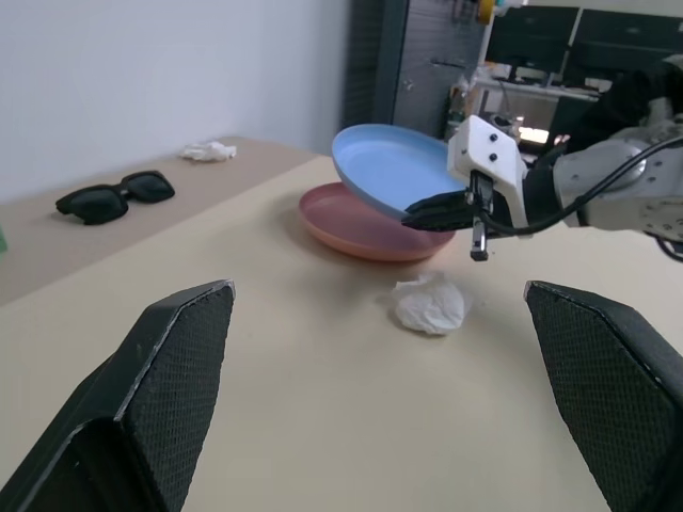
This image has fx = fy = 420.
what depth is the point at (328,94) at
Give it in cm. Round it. 110 centimetres.
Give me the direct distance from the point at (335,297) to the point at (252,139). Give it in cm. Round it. 53 centimetres.
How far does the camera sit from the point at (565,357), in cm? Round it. 8 centimetres.
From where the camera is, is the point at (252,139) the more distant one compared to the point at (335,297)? Yes.
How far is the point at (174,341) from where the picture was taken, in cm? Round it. 7 centimetres.
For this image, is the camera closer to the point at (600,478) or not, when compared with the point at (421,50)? Yes.
